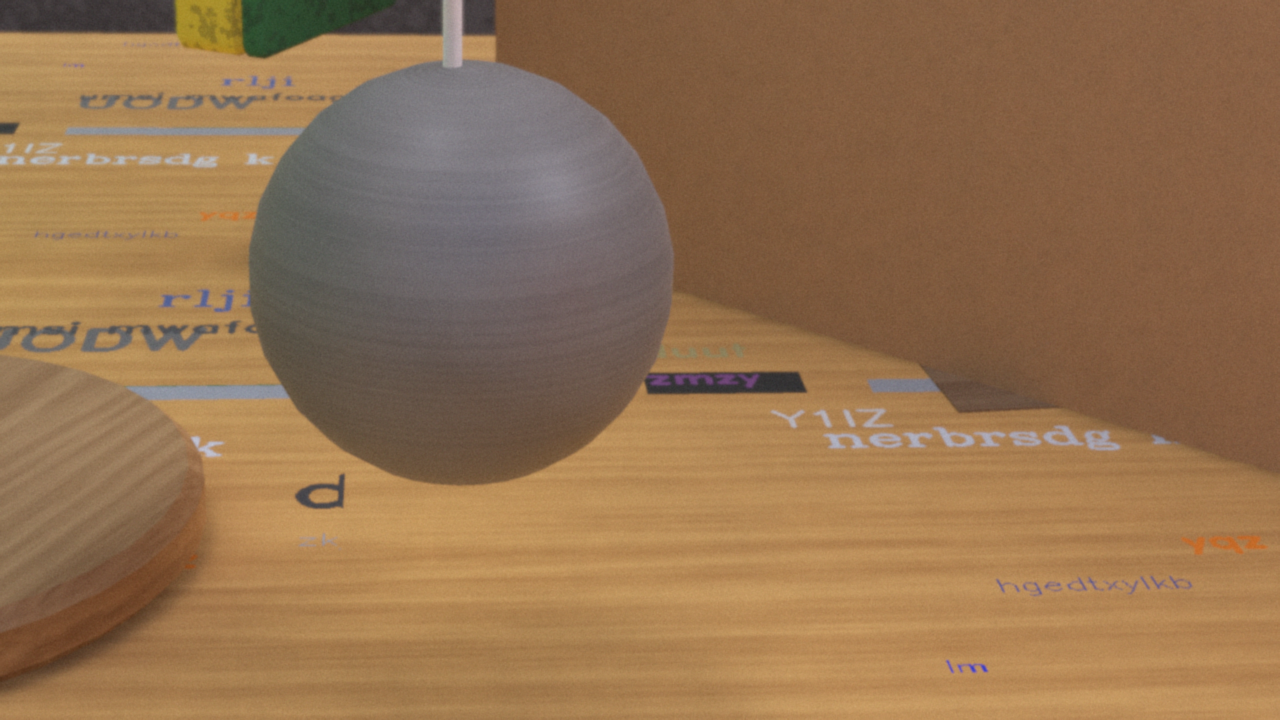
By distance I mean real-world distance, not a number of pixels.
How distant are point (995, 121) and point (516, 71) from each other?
181 millimetres

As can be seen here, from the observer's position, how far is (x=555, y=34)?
0.569 metres

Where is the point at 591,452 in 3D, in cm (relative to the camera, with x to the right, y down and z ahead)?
(-1.0, 2.0, 47.3)

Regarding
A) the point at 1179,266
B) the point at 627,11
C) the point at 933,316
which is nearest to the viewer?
the point at 1179,266

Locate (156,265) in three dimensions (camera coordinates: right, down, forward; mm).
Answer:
(-124, -24, 574)

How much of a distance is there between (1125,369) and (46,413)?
0.230m

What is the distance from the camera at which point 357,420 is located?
332mm

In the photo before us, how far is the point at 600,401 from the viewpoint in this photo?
0.336m

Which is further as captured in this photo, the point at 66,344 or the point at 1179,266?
the point at 66,344

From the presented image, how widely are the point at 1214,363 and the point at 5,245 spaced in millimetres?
310

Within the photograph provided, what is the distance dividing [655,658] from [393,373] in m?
0.094

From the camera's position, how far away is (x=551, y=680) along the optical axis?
38.4 cm

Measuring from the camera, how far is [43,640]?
37.8 cm

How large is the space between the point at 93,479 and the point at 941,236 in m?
0.201

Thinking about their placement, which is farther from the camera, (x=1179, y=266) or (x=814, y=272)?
(x=814, y=272)

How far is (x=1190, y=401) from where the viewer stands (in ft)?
1.580

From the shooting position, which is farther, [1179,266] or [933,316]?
[933,316]

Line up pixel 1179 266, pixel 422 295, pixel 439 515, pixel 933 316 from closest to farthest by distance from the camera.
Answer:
pixel 422 295 → pixel 439 515 → pixel 1179 266 → pixel 933 316

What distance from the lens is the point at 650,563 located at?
42.6 cm

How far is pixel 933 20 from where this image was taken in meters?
0.496

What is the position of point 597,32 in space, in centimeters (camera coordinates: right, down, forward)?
(-1.1, -8.2, 56.0)

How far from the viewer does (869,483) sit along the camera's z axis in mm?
463

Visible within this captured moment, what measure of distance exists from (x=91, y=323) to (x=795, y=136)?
174mm
